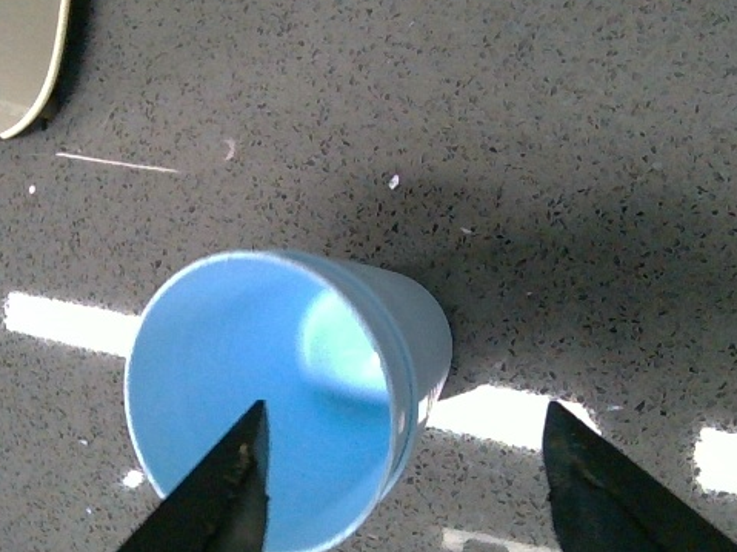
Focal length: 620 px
Operator: Which of the spot at pixel (94, 179) and the spot at pixel (610, 51) is at the front, depth-wise? Reply in plain English.
Robot: Of the spot at pixel (94, 179) and the spot at pixel (610, 51), the camera is closer to the spot at pixel (610, 51).
Operator: Estimate how far from the lens the spot at pixel (482, 6) is. I need it in mm. Reply in plain English.
Robot: The distance between the lens and the spot at pixel (482, 6) is 226 mm.
Operator: Report the depth value at the spot at pixel (91, 291). I need it in mm. Reply in plain English.
Robot: The scene depth at the spot at pixel (91, 291) is 294 mm.
Operator: The spot at pixel (651, 492) is how far from the camera (mm)? Reply in plain English.
Robot: The distance from the camera to the spot at pixel (651, 492) is 80 mm.
